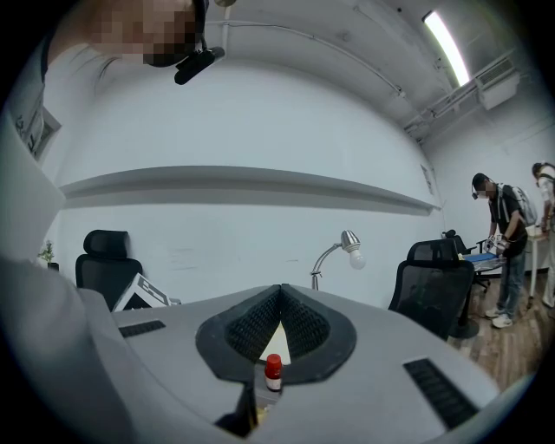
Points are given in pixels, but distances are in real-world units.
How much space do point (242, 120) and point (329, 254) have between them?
1085 millimetres

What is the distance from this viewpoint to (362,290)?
907 mm

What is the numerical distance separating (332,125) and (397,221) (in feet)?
4.117

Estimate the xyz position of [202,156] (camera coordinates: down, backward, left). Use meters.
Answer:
(-0.349, -0.606, 0.409)

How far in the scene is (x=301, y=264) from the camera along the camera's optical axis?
814 millimetres

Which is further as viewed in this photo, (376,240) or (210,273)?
(376,240)

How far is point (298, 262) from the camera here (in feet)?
2.662

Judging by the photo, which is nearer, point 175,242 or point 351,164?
point 175,242

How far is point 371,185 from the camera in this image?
2.991 feet

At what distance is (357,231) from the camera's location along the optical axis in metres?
0.990

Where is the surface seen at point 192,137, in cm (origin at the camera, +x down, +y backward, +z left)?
(-49.1, -61.0, 50.0)

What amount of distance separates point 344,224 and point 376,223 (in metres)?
0.433

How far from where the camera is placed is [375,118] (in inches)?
51.36

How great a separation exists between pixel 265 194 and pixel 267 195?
0.041 ft

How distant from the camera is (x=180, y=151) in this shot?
578mm

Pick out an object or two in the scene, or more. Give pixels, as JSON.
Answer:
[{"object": "bottle", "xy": [272, 372]}]

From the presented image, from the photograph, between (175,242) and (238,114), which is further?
(238,114)

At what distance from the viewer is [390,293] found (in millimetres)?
993
